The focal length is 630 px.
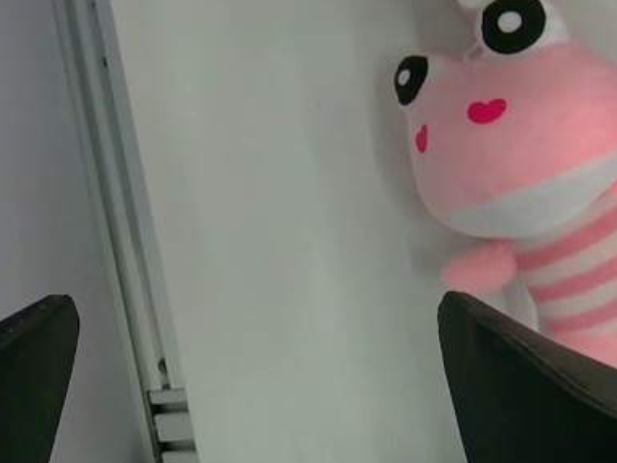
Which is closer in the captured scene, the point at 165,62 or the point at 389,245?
the point at 389,245

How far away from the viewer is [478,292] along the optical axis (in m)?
0.353

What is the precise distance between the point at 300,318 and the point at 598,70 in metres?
0.226

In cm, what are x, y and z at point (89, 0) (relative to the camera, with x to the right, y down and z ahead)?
(-16.8, -17.8, 47.1)

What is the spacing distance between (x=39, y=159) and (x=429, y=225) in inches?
11.26

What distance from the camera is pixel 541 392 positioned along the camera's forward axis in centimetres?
9.8

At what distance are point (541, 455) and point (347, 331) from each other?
31.3 centimetres

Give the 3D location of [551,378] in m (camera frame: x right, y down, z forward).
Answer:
(0.035, 0.021, 0.095)

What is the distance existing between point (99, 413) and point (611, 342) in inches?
13.96

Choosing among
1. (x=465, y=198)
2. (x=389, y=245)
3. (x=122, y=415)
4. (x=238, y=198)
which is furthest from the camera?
(x=122, y=415)

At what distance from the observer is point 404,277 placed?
39.6 centimetres

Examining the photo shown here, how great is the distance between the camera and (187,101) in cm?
42.8

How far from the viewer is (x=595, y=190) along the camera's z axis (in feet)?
0.973

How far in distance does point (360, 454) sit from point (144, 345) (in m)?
0.180

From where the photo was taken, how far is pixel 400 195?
0.392m

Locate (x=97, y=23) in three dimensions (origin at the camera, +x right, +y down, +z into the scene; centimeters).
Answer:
(-16.1, -15.9, 47.0)

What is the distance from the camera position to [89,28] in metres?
0.469

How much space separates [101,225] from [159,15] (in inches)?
6.58

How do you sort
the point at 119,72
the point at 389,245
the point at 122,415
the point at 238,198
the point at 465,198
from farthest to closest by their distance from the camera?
the point at 122,415 > the point at 119,72 > the point at 238,198 > the point at 389,245 > the point at 465,198

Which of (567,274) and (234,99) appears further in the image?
(234,99)

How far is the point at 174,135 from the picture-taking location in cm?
43.4

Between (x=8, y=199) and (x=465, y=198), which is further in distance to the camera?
(x=8, y=199)

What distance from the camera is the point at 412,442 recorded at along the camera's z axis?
404 mm
